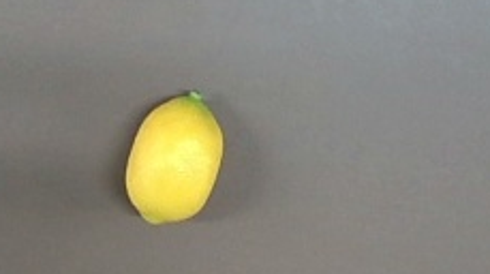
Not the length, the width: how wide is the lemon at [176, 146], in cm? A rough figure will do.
about 6 cm
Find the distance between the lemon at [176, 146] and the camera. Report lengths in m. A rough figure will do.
about 0.54 m
